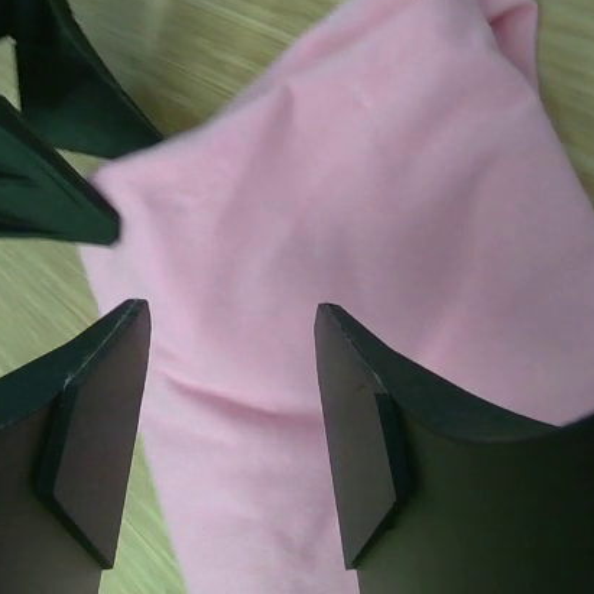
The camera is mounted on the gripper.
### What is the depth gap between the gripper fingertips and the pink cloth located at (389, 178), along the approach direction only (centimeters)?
5.7 cm forward.

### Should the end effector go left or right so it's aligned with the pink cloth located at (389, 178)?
Right, as far as I can tell.

